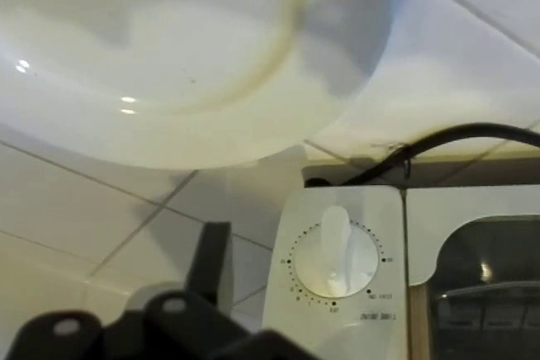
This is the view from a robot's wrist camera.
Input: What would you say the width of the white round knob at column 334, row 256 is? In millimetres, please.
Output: 37 mm
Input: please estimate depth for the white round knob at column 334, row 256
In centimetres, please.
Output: 27.2 cm
